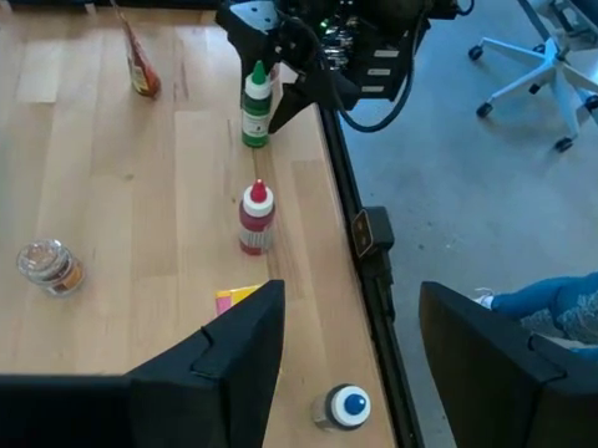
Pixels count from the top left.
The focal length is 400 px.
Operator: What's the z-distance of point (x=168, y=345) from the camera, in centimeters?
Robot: Point (x=168, y=345) sits about 39.0 centimeters away.
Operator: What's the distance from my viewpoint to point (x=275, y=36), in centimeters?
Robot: Depth: 40.2 centimeters.
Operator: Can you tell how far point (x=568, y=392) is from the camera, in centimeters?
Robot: 5.2 centimeters, roughly.
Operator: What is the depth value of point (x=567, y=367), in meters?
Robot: It's roughly 0.060 meters from the lens.
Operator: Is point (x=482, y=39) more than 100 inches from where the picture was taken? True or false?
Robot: False
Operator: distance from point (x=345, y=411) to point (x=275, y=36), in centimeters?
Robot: Straight line: 34.7 centimeters.
